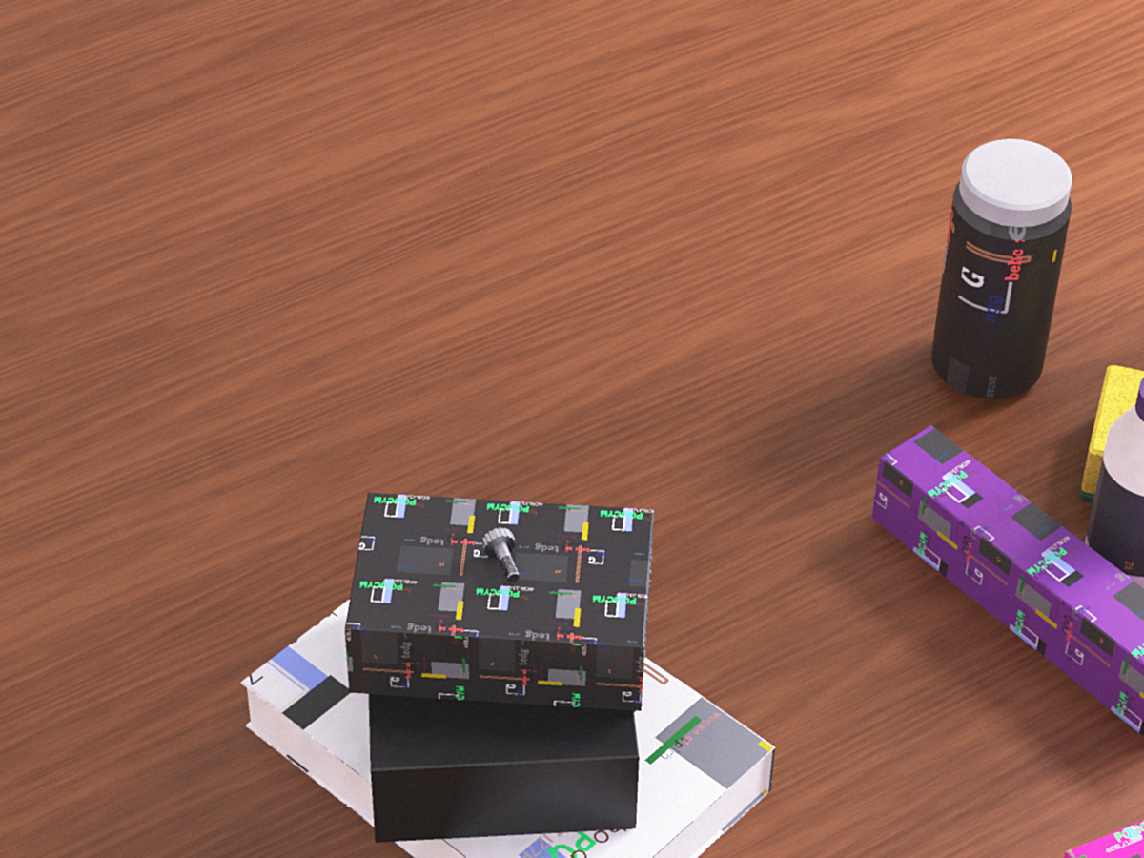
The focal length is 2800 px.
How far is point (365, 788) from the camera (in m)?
1.291
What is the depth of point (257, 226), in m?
1.603
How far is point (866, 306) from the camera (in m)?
1.560
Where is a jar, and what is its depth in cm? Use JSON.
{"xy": [1001, 268], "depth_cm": 143.5}
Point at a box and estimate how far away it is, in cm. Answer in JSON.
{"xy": [491, 623], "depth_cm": 121.9}
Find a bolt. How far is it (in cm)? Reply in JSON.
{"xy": [501, 550], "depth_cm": 123.6}
